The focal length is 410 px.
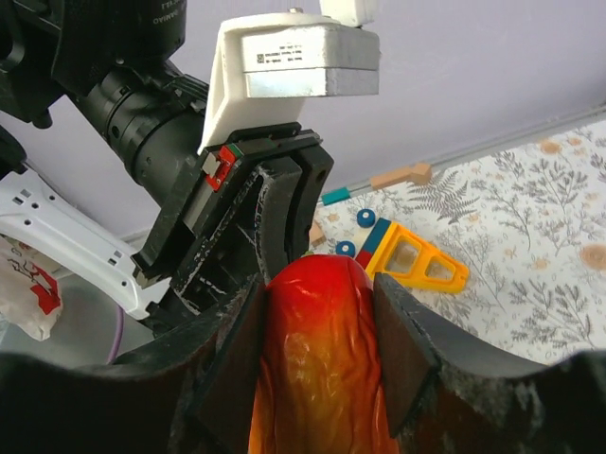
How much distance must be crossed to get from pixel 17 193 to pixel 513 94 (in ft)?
2.425

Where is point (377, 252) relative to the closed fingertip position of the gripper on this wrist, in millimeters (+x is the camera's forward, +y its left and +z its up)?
(415, -97, -15)

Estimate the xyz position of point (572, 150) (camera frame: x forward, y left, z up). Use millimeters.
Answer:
(623, -425, 121)

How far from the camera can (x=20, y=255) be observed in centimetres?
67.0

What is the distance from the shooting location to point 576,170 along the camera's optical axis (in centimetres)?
59.6

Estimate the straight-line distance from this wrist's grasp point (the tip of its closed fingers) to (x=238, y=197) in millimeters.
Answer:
57

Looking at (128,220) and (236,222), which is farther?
(128,220)

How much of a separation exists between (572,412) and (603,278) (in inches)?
22.03

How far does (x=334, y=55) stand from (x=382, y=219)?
0.476m

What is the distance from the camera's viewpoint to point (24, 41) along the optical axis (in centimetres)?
19.6

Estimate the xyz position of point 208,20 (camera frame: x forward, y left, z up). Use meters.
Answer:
(0.574, 0.130, 0.287)

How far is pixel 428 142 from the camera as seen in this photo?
755 millimetres

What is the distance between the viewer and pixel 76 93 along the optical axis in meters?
0.206

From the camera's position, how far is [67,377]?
4.0 cm

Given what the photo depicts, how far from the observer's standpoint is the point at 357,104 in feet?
2.254

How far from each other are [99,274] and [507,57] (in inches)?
26.48

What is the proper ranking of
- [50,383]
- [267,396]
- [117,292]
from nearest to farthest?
[50,383]
[267,396]
[117,292]

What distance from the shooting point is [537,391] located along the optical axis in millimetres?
39

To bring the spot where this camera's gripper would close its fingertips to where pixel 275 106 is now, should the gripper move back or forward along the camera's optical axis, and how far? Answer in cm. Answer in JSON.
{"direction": "forward", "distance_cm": 2.6}

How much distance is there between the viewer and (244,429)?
0.337 feet

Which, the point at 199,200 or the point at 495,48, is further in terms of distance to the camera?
the point at 495,48

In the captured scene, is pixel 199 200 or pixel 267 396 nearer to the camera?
pixel 267 396

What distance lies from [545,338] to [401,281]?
0.178 meters

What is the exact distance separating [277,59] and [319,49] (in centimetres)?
1.6

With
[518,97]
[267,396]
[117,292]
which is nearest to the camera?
[267,396]

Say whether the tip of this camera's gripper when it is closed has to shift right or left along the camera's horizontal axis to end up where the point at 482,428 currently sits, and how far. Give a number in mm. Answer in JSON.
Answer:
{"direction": "right", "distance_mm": 17}

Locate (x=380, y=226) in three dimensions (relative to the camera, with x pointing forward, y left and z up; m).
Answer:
(0.588, -0.112, 0.001)
